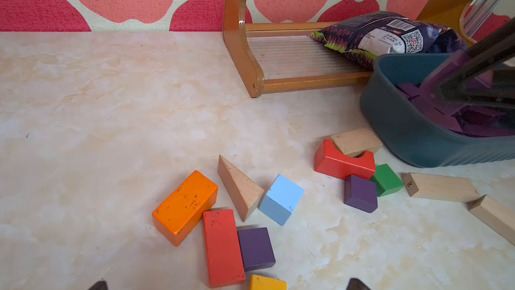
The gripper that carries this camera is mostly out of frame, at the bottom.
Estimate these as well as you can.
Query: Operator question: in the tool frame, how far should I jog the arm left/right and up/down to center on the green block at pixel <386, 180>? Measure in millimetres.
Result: The in-plane displacement from the gripper axis to the green block at pixel <386, 180> amounts to 184 mm to the right and 53 mm down.
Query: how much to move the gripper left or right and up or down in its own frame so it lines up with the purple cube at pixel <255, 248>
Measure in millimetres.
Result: You'd move 28 mm to the right and 72 mm down.
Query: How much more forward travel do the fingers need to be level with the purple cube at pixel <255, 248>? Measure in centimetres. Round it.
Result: Estimated 9 cm.
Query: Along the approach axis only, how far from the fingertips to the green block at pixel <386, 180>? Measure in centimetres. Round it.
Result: 16 cm in the pointing direction.
